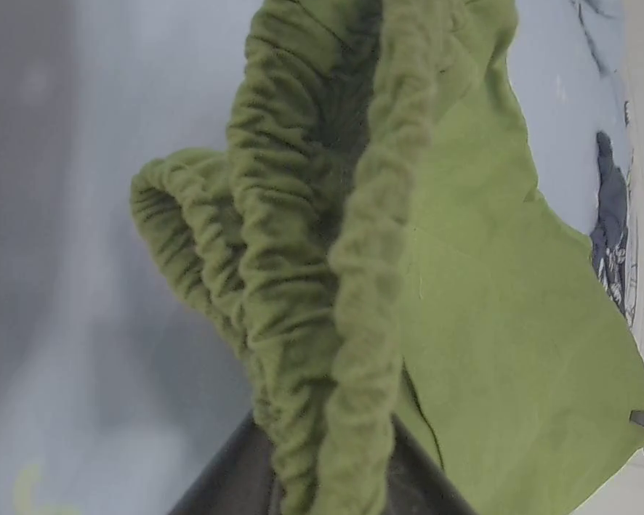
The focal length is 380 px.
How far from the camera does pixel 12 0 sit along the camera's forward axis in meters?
0.079

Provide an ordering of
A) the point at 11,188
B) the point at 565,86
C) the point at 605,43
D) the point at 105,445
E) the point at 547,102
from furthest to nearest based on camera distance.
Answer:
the point at 605,43 → the point at 565,86 → the point at 547,102 → the point at 105,445 → the point at 11,188

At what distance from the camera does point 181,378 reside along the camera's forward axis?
0.126 metres

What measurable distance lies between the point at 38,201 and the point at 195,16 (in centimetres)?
8.8

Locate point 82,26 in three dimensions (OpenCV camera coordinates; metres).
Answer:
(-0.079, -0.073, 0.095)

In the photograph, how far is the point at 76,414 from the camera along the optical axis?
103 millimetres

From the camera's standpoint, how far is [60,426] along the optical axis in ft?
0.329

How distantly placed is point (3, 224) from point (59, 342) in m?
0.039

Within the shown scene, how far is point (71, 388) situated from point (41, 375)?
0.010m

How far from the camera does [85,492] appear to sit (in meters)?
0.104

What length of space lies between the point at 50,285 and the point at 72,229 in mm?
18

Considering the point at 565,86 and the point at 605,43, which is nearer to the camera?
the point at 565,86

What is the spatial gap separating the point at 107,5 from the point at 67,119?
1.72 inches

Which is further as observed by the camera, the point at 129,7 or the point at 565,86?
the point at 565,86

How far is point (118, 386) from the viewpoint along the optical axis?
11.3 centimetres

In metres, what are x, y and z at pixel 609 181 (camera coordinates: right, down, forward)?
(0.516, -0.122, 0.561)

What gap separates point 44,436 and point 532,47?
1.713 feet

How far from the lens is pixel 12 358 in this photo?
9.1 cm

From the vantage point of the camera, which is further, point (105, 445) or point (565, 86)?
point (565, 86)

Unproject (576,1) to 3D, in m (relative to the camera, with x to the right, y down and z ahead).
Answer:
(0.534, -0.509, 0.569)

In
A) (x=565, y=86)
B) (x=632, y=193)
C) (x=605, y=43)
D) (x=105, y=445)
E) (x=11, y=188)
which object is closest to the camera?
(x=11, y=188)

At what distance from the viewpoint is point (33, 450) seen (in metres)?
0.094

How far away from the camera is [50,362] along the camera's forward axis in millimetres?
98
